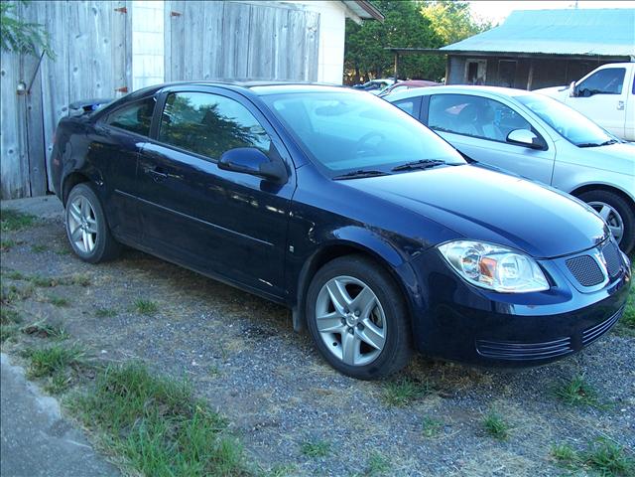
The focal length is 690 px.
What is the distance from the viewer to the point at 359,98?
16.9ft

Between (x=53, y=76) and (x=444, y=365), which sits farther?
(x=53, y=76)

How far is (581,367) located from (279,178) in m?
2.12

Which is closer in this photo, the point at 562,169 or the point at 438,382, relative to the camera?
the point at 438,382

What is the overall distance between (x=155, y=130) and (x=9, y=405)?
8.08 ft

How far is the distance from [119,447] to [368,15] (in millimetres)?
9856

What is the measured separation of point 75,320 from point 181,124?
1566 mm

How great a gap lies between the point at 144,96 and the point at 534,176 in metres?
3.64

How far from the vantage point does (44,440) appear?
3145 millimetres

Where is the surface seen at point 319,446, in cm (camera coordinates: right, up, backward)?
(1, -95, -317)

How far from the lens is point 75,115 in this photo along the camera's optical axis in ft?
20.2

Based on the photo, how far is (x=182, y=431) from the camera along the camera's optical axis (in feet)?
10.5

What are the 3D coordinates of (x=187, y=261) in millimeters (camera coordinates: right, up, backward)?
(-916, -164, -4859)

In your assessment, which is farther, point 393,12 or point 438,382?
point 393,12

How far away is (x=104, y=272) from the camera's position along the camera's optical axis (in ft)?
18.3

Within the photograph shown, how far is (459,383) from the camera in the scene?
386 cm

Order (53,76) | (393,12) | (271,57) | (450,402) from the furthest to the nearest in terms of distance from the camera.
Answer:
1. (393,12)
2. (271,57)
3. (53,76)
4. (450,402)

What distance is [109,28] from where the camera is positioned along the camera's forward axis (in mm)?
8055

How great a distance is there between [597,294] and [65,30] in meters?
6.52

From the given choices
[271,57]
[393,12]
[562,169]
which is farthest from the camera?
[393,12]

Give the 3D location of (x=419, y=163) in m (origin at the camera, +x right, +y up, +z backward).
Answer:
(0.67, 0.49, -4.55)

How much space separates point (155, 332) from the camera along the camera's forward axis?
4.42m

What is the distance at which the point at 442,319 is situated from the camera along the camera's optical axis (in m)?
3.49
